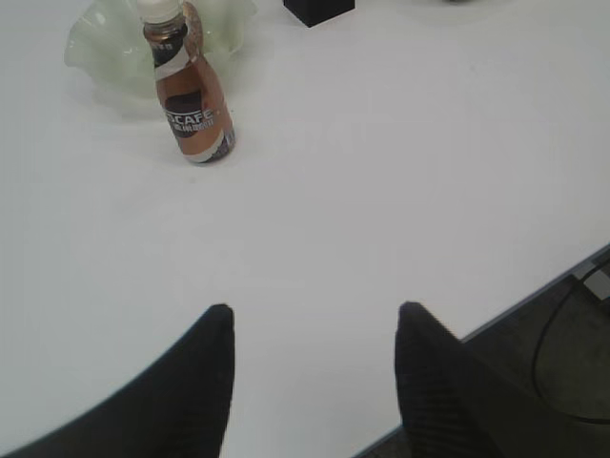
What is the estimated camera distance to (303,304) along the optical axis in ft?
1.229

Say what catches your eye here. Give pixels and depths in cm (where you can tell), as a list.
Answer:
- pen holder (318, 9)
- coffee bottle (191, 90): 40.9 cm
- plate (100, 53): 55.9 cm

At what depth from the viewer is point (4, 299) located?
0.405 m

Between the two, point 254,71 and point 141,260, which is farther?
point 254,71

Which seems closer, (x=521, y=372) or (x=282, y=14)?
(x=282, y=14)

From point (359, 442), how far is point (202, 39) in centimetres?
46.9

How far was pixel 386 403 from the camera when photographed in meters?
0.326

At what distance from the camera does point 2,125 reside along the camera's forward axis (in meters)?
0.543

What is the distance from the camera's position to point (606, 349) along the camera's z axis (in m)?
1.074

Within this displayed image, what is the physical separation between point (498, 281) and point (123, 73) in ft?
1.560

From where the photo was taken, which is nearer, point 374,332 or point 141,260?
point 374,332

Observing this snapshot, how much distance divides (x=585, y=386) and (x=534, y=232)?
33.31 inches

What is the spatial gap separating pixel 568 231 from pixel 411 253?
5.15 inches

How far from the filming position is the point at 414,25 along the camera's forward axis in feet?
1.921

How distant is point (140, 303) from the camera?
0.389 metres

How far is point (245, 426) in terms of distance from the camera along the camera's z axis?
32.6 centimetres

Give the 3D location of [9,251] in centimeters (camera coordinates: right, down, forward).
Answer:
(-27.2, 3.5, 43.4)

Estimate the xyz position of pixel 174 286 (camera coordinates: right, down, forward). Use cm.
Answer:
(-11.0, 6.2, 39.5)
